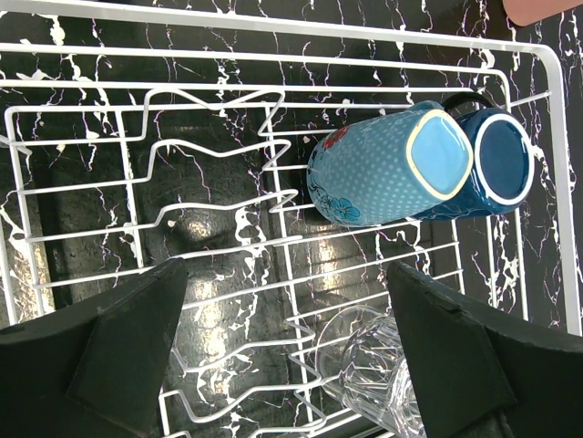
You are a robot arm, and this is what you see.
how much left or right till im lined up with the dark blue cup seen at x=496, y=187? Right by 15.4 centimeters
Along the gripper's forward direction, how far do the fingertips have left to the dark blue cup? 11.0 centimeters
